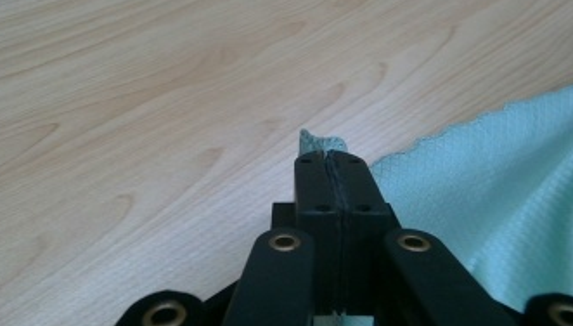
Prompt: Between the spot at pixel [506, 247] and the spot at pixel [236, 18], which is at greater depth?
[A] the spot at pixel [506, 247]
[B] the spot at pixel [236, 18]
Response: B

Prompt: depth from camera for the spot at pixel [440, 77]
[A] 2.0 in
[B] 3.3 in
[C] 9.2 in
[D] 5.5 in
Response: C

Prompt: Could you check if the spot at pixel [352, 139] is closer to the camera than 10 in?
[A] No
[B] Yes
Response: B

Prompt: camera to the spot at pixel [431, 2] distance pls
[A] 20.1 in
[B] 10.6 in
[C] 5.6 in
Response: B

